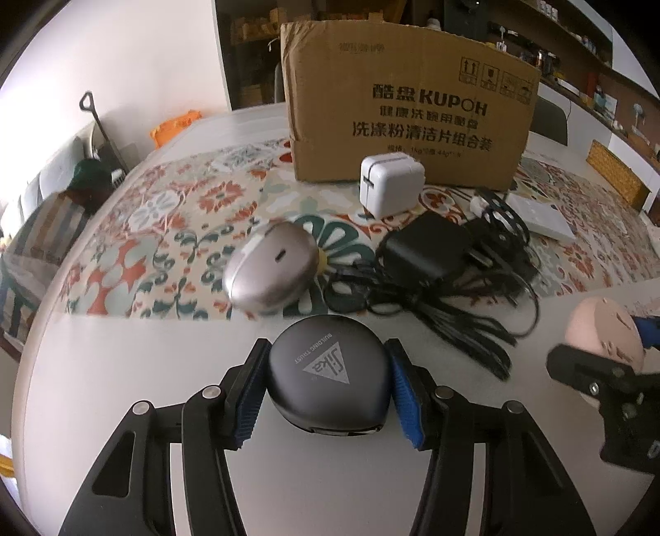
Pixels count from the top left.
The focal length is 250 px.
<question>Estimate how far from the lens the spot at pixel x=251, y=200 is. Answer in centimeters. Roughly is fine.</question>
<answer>22 centimeters.</answer>
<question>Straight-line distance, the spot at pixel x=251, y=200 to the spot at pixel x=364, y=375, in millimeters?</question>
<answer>188 millimeters.</answer>
